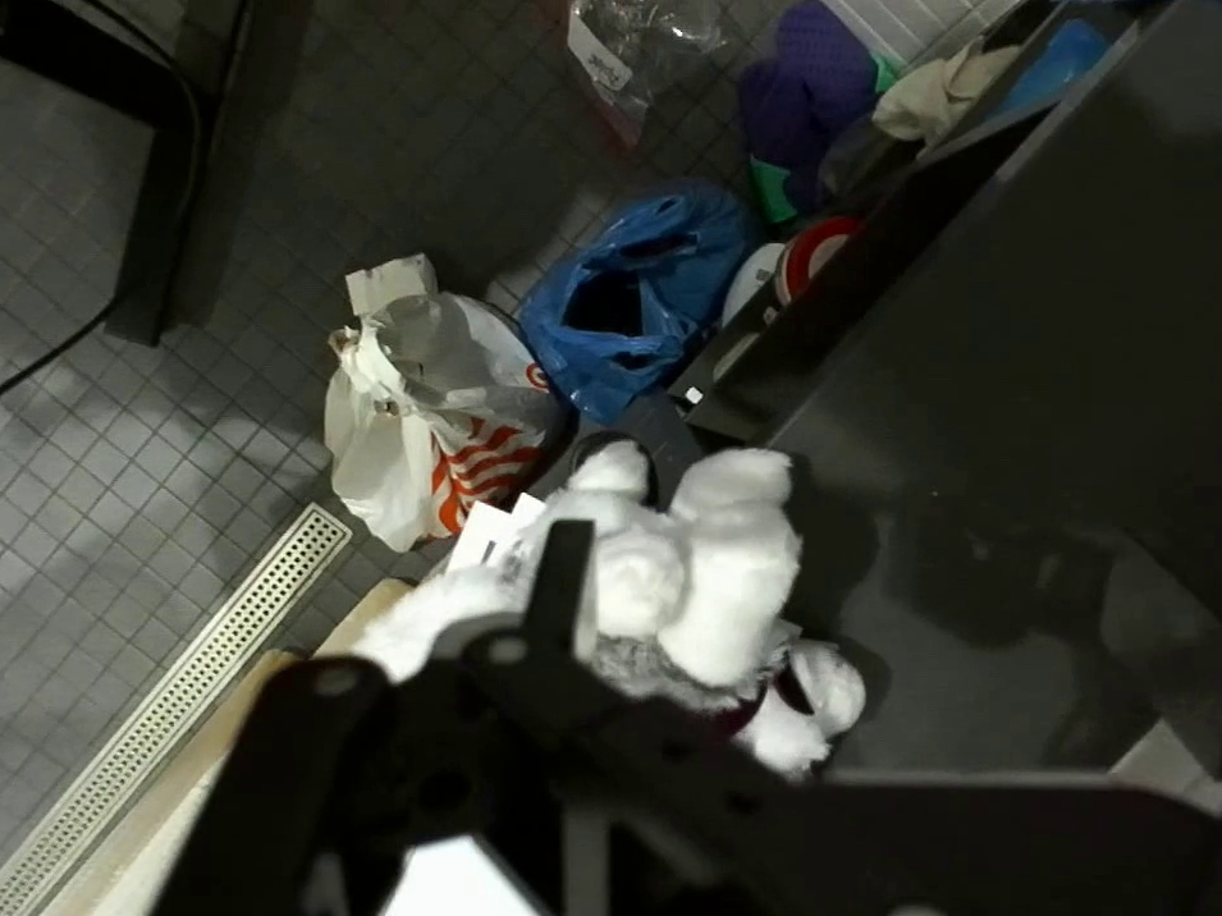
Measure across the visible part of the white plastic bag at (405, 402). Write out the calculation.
Real size ≈ 27.7 cm
Edges: (334, 456), (509, 325)
Size in pixels = √((509 - 334)² + (456 - 325)²) = 219 px
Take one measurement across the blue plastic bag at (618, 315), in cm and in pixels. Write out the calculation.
Real size ≈ 33.1 cm
Edges: (547, 374), (746, 209)
Size in pixels = √((746 - 547)² + (374 - 209)²) = 259 px
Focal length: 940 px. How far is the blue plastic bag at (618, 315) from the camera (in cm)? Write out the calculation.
Depth = focal length × real size / size in pixels = 940 × 33.1 / 259 = 120.1 cm
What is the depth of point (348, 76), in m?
1.231
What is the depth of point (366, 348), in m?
0.928
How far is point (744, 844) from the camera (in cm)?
7.8
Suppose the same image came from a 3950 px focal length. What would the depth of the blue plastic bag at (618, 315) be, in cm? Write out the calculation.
Depth = focal length × real size / size in pixels = 3950 × 33.1 / 259 = 504.8 cm
